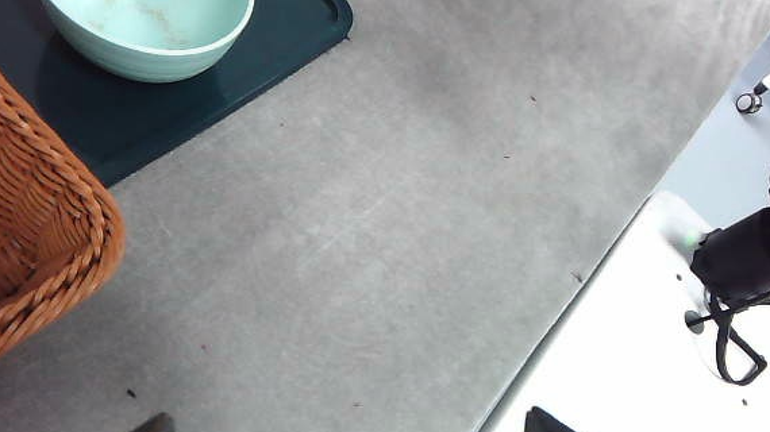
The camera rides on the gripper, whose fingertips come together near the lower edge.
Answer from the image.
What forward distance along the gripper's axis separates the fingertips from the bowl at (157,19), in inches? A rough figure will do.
13
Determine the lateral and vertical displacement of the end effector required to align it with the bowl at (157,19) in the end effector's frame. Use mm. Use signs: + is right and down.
[-126, -90]
